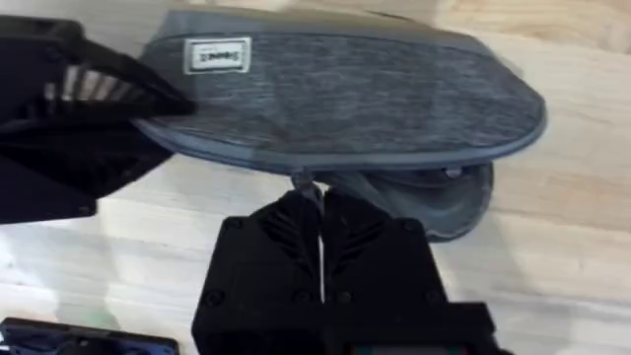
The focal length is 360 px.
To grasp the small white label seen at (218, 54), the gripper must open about 2.1 cm.
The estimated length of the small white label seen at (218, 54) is 3.9 cm.
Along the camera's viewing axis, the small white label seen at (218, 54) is 21.2 cm out.
